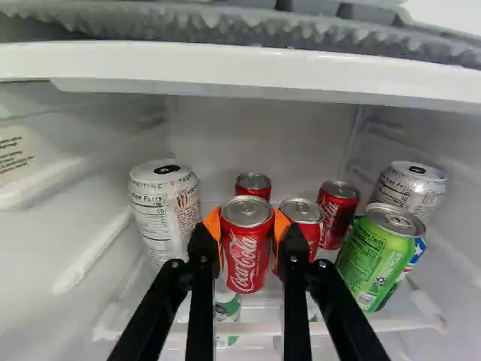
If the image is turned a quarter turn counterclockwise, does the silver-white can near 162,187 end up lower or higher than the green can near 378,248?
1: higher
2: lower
2
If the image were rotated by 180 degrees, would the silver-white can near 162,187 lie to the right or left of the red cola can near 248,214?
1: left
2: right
2
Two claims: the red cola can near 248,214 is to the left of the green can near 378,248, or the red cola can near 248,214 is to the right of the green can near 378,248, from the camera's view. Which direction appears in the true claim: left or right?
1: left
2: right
1
